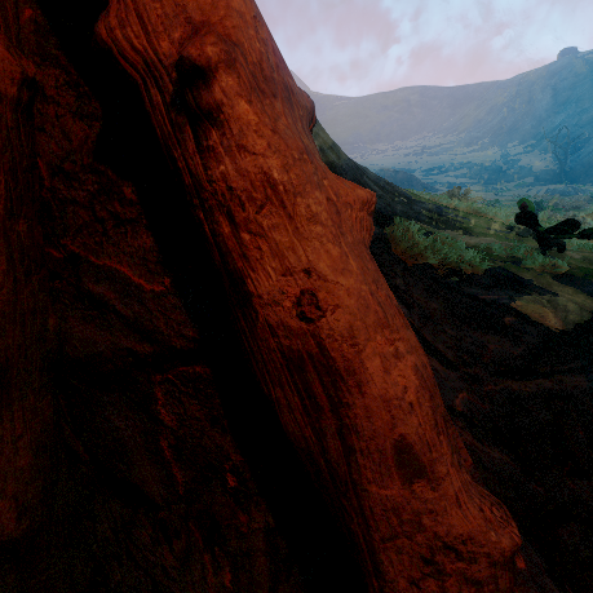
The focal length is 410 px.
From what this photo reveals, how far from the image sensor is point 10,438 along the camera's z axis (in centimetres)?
139

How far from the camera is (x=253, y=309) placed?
0.99 m

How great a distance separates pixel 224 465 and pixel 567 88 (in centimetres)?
8587

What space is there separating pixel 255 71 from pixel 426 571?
3.91ft

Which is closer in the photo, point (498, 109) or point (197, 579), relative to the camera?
point (197, 579)

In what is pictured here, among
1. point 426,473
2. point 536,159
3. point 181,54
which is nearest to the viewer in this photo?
point 181,54

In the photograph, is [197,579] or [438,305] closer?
[197,579]

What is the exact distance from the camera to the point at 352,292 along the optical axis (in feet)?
3.11

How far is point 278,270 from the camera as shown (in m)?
0.95

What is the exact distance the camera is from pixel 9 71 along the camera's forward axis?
1285 mm

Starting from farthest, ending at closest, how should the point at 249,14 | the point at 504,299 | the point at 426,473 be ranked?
the point at 504,299 → the point at 249,14 → the point at 426,473

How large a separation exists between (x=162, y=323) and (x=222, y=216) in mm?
592

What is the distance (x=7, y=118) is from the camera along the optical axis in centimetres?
132

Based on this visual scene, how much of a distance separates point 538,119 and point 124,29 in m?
83.3

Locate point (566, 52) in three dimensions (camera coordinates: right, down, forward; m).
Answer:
(48.74, -44.10, 83.30)

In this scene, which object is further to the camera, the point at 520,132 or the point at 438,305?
the point at 520,132

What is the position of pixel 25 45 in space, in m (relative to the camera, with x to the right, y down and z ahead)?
(-0.96, -0.88, 1.45)

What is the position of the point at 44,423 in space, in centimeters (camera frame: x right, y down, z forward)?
(-98, 49, 150)

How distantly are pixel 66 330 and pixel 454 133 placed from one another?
94577 millimetres

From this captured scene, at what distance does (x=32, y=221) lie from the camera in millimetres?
1455

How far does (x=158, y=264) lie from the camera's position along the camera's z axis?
1.38m

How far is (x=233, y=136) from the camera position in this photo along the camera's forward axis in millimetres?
911

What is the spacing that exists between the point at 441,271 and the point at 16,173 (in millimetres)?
2720
